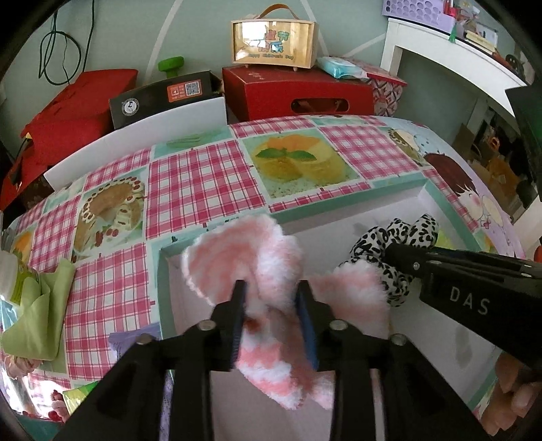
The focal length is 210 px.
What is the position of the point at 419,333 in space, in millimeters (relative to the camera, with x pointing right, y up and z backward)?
(124, -83, -125)

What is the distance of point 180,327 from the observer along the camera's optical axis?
126 millimetres

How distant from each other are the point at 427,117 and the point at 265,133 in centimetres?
114.1

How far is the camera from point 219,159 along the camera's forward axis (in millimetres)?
235

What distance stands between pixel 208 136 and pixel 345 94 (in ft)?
1.108

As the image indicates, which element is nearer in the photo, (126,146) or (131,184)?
(131,184)

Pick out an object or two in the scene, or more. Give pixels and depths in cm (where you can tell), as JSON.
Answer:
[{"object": "black box", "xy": [163, 97], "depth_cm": 25.2}, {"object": "fluffy pink-and-white sock", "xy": [261, 258]}, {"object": "handle", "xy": [278, 6]}, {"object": "table stand red boxes", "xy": [298, 92], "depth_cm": 34.9}, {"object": "pink checked tablecloth", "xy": [200, 176], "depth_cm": 22.0}, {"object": "light green cloth", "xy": [37, 305]}]

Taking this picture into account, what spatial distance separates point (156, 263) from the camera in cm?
16.3

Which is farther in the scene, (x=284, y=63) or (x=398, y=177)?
(x=284, y=63)

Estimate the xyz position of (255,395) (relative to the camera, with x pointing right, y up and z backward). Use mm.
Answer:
(-9, -107, -108)

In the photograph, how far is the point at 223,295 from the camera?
0.359 ft

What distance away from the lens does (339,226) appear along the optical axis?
0.599 ft

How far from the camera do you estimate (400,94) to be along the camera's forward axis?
1.492 feet

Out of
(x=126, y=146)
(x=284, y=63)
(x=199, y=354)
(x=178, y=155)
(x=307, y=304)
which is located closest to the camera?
(x=199, y=354)

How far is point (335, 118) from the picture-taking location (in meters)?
0.313

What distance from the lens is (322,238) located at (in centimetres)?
17.5

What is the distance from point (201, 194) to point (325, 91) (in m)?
0.364

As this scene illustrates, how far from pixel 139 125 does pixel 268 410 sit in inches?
15.66
